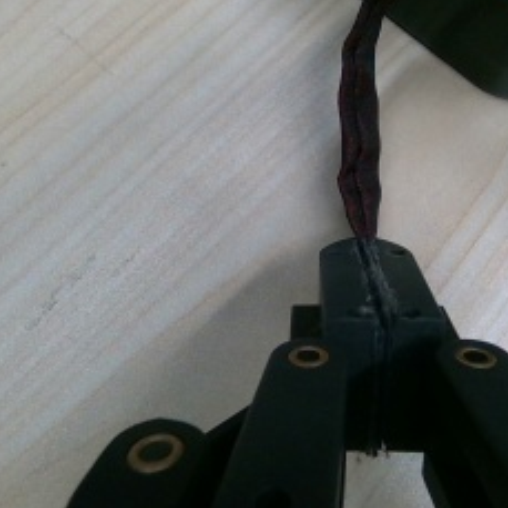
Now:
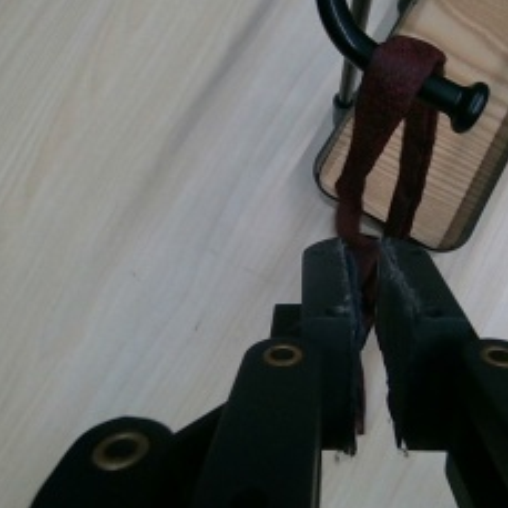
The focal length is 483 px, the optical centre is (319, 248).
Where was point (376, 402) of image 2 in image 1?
hidden
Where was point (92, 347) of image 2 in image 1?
out of view
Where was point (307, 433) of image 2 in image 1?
on the gripper
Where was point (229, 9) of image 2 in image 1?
out of view
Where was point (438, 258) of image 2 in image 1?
out of view
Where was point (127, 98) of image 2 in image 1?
out of view
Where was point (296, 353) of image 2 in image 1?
on the gripper
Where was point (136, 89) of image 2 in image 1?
out of view
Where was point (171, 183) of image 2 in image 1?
out of view
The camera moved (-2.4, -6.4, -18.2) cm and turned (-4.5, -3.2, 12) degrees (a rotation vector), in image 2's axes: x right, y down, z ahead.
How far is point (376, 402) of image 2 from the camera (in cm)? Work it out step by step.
Match in image 1: hidden, so can't triangulate
Estimated depth: about 29.3 cm
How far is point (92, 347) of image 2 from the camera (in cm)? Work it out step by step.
Match in image 1: out of view, so can't triangulate
Estimated depth: about 30.1 cm
